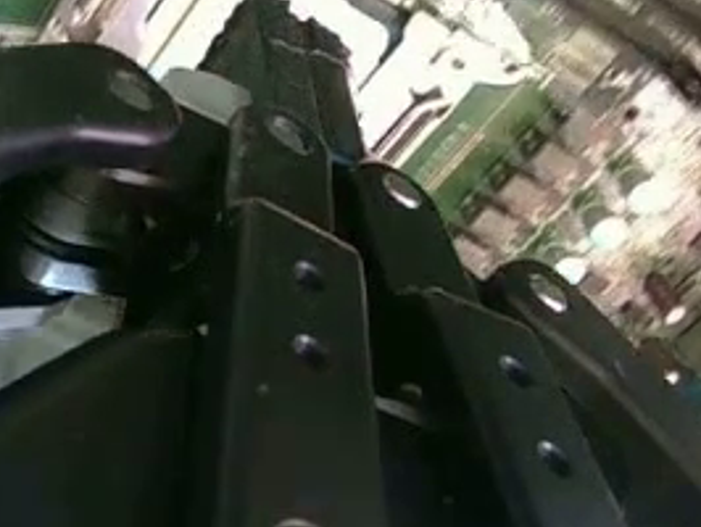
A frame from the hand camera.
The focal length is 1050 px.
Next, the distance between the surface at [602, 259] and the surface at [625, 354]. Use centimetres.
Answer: 15.1
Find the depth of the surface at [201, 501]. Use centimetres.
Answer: 6.8
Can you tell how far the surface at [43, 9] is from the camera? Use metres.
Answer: 0.207
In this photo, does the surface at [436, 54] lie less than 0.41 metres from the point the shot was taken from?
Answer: yep
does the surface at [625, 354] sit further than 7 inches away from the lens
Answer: nope
